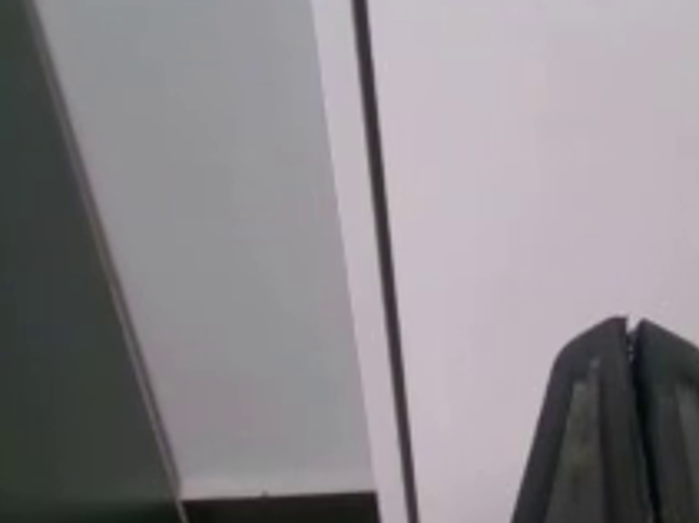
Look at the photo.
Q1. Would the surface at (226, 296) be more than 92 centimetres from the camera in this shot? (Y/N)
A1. N

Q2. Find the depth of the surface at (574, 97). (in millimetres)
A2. 253 millimetres

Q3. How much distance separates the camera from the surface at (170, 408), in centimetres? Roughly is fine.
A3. 63 centimetres

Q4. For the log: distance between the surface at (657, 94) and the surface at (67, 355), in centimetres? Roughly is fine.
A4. 34 centimetres

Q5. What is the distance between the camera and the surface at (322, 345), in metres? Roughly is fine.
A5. 0.60 metres

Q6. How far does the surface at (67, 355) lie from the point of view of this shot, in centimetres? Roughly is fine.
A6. 52 centimetres

